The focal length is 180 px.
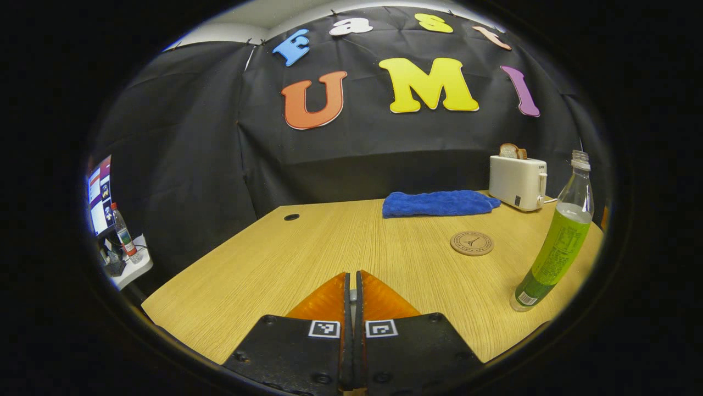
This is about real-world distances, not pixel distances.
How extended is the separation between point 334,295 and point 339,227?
34.2cm

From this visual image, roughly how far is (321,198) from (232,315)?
0.599 meters

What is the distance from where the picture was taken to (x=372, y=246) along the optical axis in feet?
1.102

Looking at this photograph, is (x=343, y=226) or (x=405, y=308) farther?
(x=343, y=226)

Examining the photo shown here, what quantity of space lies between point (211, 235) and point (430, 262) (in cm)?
87.6

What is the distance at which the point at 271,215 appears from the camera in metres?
0.623

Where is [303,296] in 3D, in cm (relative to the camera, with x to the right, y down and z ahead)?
(-6.8, 14.9, 20.8)

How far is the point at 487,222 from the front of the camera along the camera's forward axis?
1.052ft

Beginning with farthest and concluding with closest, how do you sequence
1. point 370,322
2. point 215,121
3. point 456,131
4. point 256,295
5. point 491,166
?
point 215,121 → point 456,131 → point 491,166 → point 256,295 → point 370,322

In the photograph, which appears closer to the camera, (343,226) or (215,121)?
(343,226)

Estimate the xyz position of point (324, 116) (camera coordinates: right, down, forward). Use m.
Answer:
(-0.111, -0.390, 0.618)

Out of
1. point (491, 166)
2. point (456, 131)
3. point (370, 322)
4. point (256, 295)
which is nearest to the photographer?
point (370, 322)

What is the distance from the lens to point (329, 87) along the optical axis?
1.923ft

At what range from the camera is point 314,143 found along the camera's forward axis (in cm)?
64.8

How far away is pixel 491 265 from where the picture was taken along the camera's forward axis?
191 millimetres

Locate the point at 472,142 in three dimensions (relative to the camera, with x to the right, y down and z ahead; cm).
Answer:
(41.8, -23.7, 46.9)

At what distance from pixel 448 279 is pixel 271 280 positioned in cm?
27.6

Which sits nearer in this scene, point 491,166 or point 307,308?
point 307,308

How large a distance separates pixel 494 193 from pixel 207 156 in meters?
1.157

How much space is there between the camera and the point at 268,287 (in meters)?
0.226

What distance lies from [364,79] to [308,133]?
347 mm

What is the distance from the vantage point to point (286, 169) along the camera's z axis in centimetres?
70.3

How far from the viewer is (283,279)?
248mm
